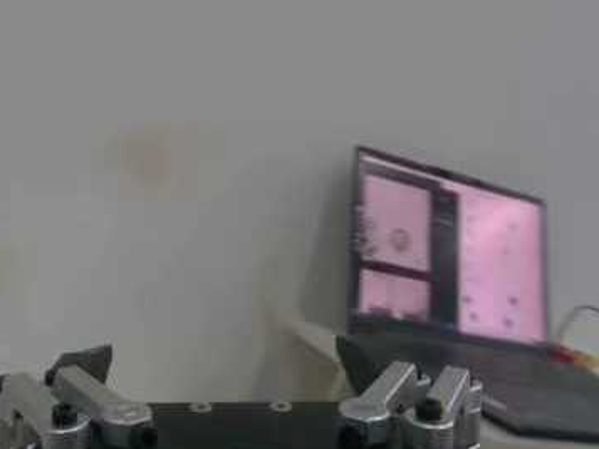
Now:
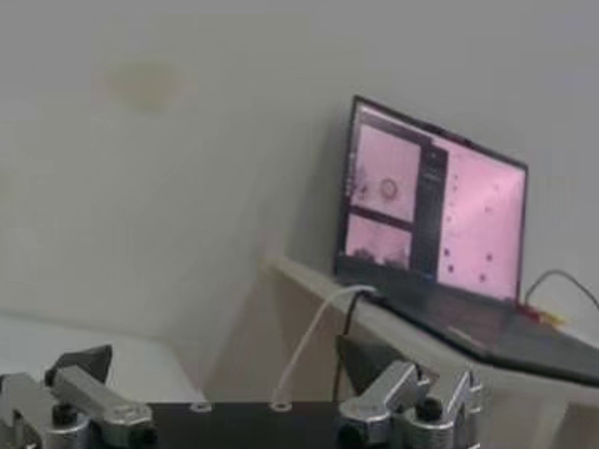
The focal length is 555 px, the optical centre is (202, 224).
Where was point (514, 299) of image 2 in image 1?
[544, 342]
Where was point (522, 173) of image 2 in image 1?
[539, 209]
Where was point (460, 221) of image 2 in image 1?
[478, 266]
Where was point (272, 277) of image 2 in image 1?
[284, 340]
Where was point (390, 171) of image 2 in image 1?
[399, 220]
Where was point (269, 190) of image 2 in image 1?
[276, 248]
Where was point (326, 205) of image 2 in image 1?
[336, 262]
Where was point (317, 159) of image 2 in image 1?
[323, 213]
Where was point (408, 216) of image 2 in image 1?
[423, 266]
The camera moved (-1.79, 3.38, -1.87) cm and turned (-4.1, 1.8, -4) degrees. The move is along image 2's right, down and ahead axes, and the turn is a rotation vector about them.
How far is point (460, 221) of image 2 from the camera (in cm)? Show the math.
Match in image 1: (478, 266)
Lens distortion: small
Without the rotation = (478, 266) rotated by (4.1, -1.8, 4) degrees = (453, 244)
Shift in y = 244 − 221 = 23 px
Pixels from centre = 244 − 224 = 20 px
Depth = (focal length × move down − pixels from centre × move ahead) / shift = (555 × 3.38 − 20 × (-1.87)) / 23 = (1875.9 − (-37.4)) / 23 = 1913.3 / 23 = 83.2 cm
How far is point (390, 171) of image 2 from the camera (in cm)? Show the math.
Match in image 1: (399, 220)
Lens distortion: small
Without the rotation = (399, 220) rotated by (4.1, -1.8, 4) degrees = (381, 194)
Shift in y = 194 − 171 = 23 px
Pixels from centre = 194 − 224 = -30 px
Depth = (focal length × move down − pixels from centre × move ahead) / shift = (555 × 3.38 − (-30) × (-1.87)) / 23 = (1875.9 − 56.1) / 23 = 1819.8 / 23 = 79.1 cm
